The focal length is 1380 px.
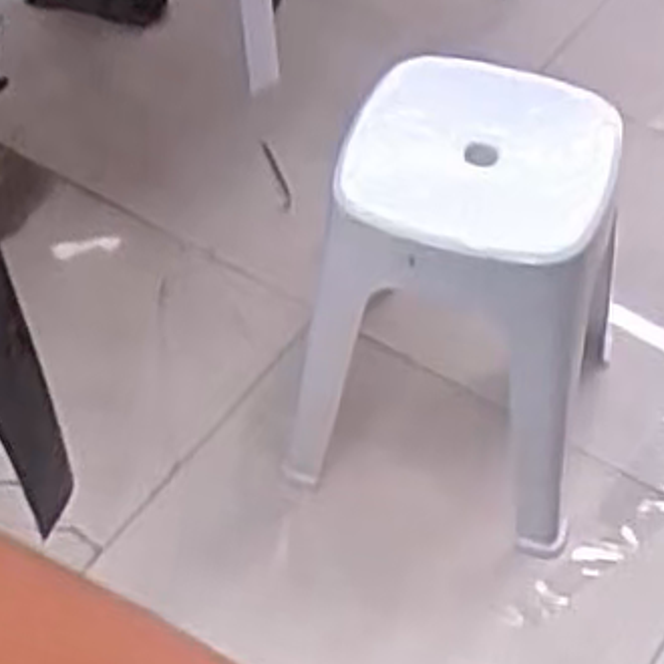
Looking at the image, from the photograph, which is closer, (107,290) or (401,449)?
(401,449)

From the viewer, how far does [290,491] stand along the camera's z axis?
1749mm

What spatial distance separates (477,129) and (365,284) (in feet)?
0.669

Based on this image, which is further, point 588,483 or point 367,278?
point 588,483

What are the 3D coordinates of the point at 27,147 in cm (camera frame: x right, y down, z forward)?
(-45.5, -27.5, 206.1)

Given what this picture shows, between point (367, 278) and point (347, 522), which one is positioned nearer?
point (367, 278)

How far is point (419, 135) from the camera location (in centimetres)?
148.0

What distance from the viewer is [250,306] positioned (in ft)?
6.254

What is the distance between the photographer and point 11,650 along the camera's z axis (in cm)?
33.2

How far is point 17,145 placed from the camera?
2050mm

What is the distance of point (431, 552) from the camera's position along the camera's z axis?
170.4 cm

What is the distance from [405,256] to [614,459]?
0.488 meters

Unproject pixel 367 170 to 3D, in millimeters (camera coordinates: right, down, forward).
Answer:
(38, -175, 1480)

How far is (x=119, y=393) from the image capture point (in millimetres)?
1974

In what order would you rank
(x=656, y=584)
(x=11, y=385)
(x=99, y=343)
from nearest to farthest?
(x=11, y=385)
(x=656, y=584)
(x=99, y=343)

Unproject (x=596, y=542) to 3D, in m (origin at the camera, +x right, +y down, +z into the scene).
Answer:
(0.315, 0.249, 1.661)

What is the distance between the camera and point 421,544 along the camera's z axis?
1.711m

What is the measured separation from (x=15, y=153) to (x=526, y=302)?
0.842 meters

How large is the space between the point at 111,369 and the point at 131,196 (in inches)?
10.07

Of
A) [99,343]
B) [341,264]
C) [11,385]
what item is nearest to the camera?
[11,385]

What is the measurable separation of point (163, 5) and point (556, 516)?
1183 millimetres

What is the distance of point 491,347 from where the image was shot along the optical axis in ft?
5.722

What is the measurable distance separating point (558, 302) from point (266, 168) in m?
0.581
